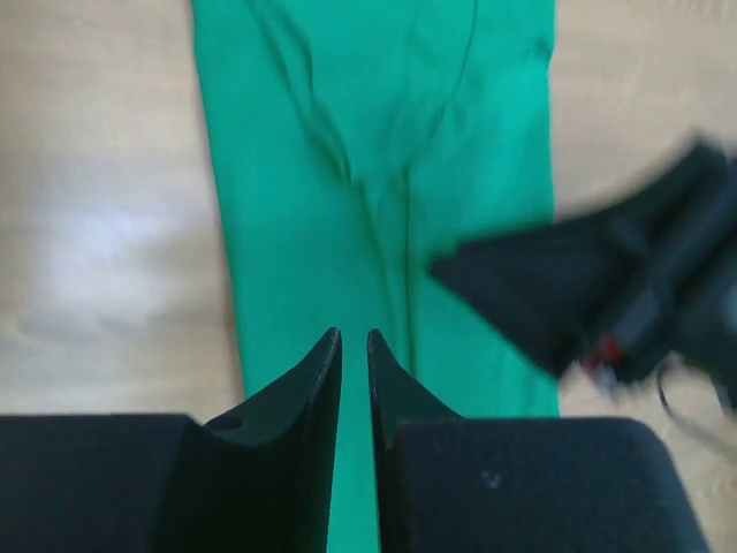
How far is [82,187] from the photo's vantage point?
22.5 centimetres

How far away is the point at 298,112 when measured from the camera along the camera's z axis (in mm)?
261

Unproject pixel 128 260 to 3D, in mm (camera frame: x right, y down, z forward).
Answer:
(-127, -11, 234)

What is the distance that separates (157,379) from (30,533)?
23.7 centimetres

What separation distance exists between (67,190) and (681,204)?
266mm

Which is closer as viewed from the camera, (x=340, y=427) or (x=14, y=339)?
(x=14, y=339)

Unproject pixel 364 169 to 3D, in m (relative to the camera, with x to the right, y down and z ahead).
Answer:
(-0.004, -0.069, 0.277)

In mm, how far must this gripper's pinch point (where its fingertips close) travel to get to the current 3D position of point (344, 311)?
128

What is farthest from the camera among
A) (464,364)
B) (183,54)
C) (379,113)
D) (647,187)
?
(464,364)

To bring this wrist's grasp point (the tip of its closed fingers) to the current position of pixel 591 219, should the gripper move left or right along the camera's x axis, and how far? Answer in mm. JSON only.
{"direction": "right", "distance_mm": 88}

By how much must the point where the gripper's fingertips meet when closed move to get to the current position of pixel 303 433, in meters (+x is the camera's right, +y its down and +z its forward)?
(-0.005, 0.007, -0.074)

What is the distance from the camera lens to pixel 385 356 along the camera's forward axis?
11.8 cm

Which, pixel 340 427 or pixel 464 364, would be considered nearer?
pixel 340 427

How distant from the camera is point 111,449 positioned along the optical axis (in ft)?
0.106

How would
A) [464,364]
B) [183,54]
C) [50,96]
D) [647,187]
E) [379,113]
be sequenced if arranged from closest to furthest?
[647,187] → [50,96] → [183,54] → [379,113] → [464,364]

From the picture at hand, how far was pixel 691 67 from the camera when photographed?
390mm

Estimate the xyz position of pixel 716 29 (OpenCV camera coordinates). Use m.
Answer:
(0.308, -0.225, 0.399)

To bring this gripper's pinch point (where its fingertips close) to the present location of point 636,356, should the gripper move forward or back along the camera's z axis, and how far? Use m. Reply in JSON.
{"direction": "forward", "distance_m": 0.019}

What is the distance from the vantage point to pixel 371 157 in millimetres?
277

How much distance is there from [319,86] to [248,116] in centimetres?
4.6

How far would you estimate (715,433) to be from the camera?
16.95 inches

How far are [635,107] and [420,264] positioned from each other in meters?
0.237

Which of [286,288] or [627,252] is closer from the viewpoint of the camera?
[627,252]

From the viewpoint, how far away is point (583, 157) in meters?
0.348

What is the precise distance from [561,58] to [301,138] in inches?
8.44

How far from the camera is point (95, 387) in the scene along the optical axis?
232 mm

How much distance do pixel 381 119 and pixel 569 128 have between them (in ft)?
0.519
